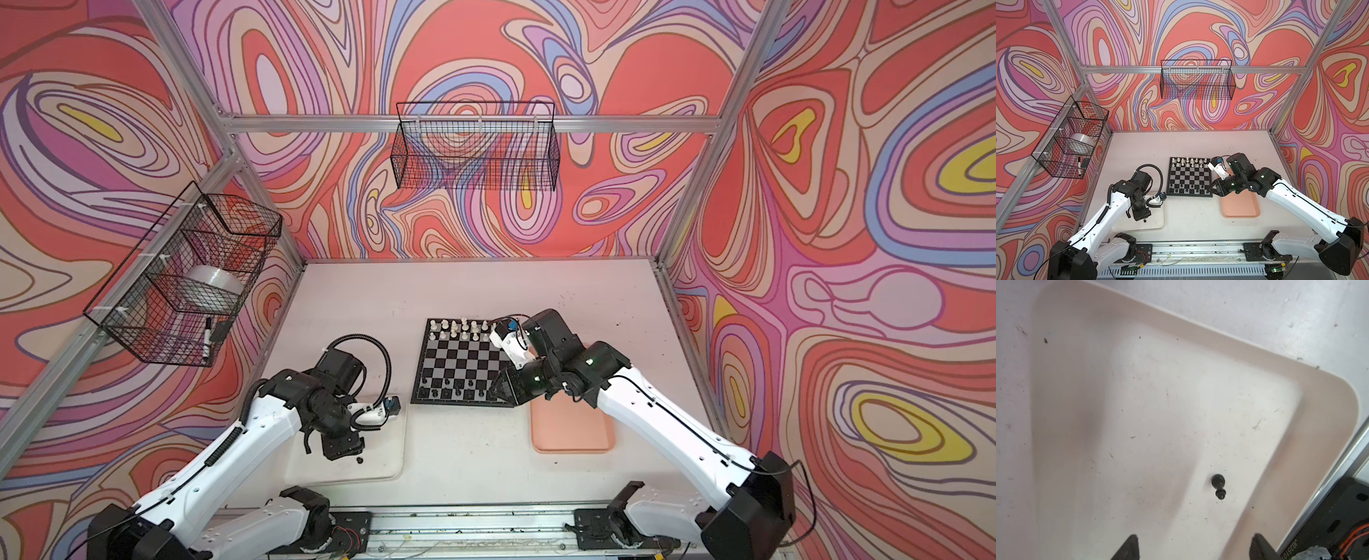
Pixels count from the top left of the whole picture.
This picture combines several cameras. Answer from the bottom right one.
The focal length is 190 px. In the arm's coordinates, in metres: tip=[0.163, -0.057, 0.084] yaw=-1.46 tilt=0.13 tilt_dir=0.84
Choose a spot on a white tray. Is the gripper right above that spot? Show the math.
White tray: pixel (1052, 361)
Going straight down, the gripper lands at: (1198, 467)
Gap right in the picture ≈ -0.088 m
Gap up in the picture ≈ 0.082 m
Picture right, in the arm's axes = (cos(yaw), sin(yaw)) = (cos(-1.46), sin(-1.46)) = (0.111, -0.994)
Picture up, in the arm's axes = (-sin(yaw), cos(yaw)) = (0.994, 0.111)
Move = gap right × picture right + gap up × picture up = -0.088 × (0.111, -0.994) + 0.082 × (0.994, 0.111) = (0.072, 0.097) m
New position = tip + move = (0.163, -0.057) + (0.072, 0.097) = (0.235, 0.040) m
Length of the move = √(0.072² + 0.097²) = 0.121 m
Lined up (within 0.02 m)? 0.121 ≥ 0.02, so no
